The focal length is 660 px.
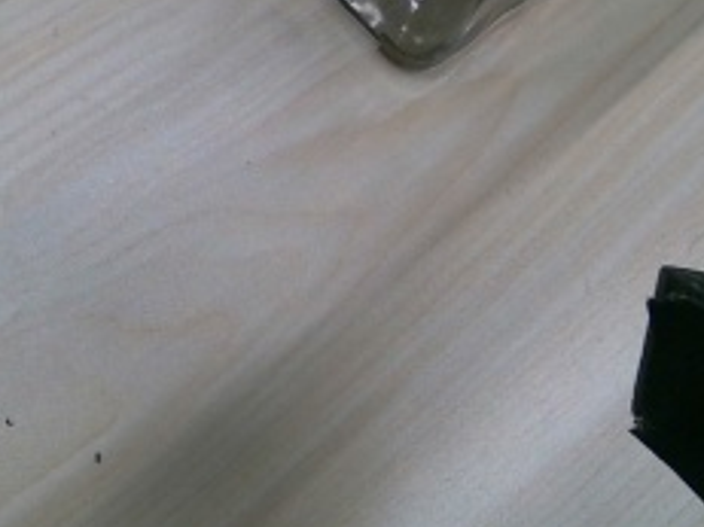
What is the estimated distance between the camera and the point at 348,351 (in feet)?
0.49

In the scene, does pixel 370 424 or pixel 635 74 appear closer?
pixel 370 424

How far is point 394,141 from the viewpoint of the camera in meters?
0.16

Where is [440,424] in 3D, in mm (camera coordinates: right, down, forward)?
(19, 35, 150)

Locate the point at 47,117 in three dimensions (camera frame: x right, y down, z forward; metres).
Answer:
(-0.073, -0.035, 0.149)

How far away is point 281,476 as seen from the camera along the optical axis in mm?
141

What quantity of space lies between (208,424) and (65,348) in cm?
3.6

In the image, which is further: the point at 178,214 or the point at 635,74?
the point at 635,74

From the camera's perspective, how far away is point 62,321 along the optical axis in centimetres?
13.9

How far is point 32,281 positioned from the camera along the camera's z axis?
0.458ft

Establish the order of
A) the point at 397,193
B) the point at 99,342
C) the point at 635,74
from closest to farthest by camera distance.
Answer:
1. the point at 99,342
2. the point at 397,193
3. the point at 635,74

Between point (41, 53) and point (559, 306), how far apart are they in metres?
0.14

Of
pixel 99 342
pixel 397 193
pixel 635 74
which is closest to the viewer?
pixel 99 342

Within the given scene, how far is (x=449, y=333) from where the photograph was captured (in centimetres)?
15.6

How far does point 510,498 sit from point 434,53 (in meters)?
0.10

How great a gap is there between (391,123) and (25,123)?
0.09 m

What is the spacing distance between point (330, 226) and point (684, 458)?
0.09 metres

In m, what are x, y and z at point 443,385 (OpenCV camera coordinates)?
(0.020, 0.027, 0.153)

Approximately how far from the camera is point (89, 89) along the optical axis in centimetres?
15.3

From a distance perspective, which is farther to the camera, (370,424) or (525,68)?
(525,68)

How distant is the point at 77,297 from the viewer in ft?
0.46

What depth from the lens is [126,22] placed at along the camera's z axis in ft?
0.52

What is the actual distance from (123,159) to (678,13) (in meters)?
0.15
